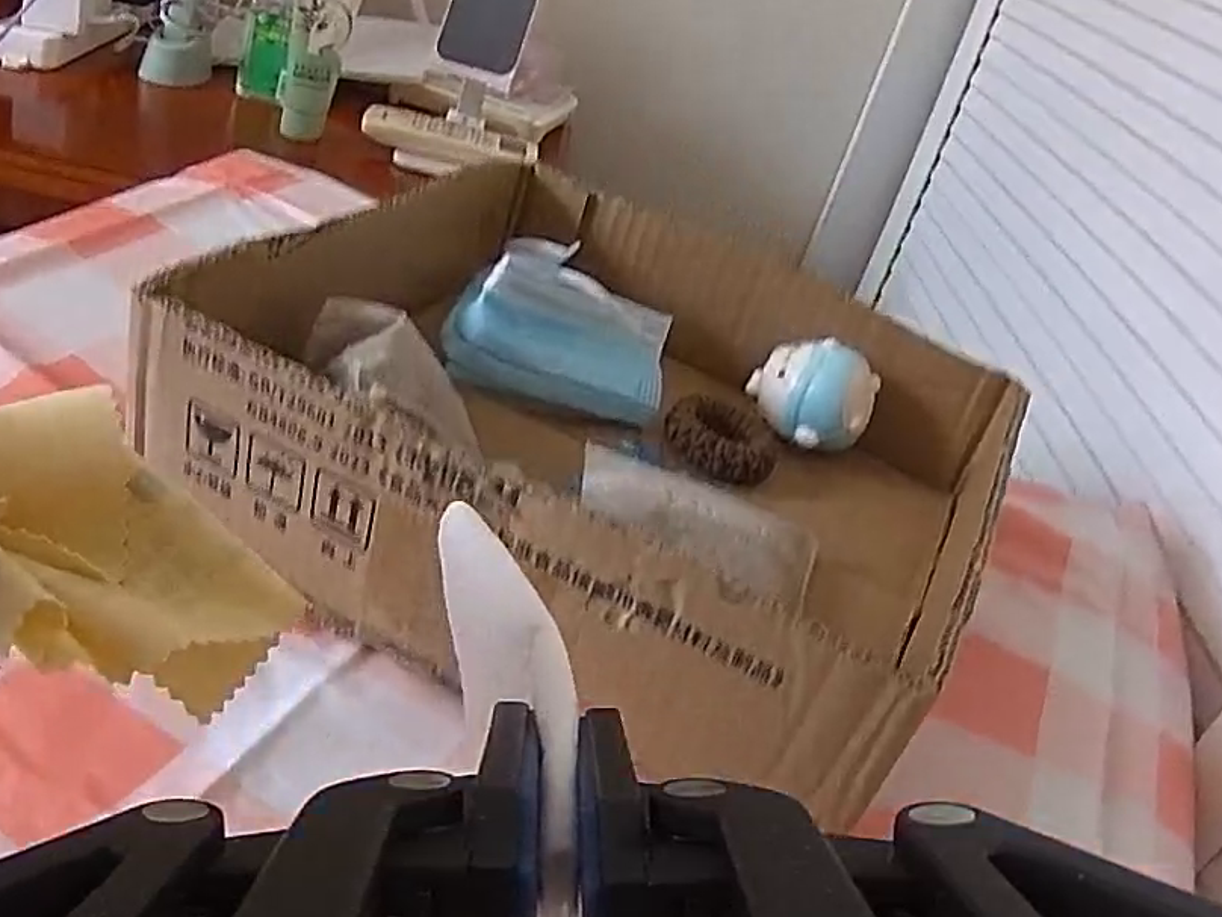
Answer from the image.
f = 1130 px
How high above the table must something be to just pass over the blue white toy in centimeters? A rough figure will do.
It reaches 5 centimetres.
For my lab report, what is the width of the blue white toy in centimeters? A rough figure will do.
I'd say 5 centimetres.
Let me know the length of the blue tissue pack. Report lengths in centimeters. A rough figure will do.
About 8 centimetres, I think.
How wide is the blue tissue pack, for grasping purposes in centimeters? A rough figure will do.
It's about 5 centimetres across.
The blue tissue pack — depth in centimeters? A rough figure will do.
About 42 centimetres from the camera.
